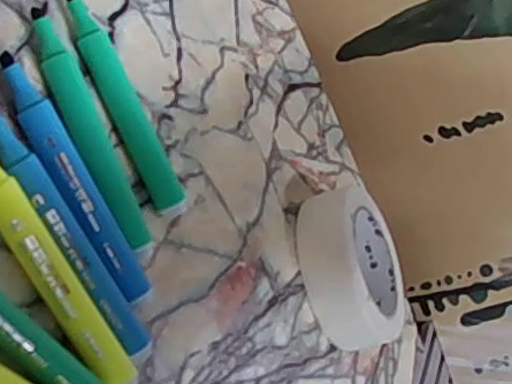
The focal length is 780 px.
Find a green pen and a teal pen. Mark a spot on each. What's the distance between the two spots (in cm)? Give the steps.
Green pen: pixel (12, 333), depth ~ 25.9 cm
Teal pen: pixel (73, 96), depth ~ 32.4 cm
Offset in the image plane ~ 9.9 cm
Depth offset = 32.4 - 25.9 = 6.5 cm
Total distance = sqrt(offset in the image plane**2 + depth offset**2) = sqrt(9.9**2 + 6.5**2) = 11.8 cm
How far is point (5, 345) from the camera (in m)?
0.261
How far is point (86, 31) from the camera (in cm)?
34.8
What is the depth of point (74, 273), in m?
0.298
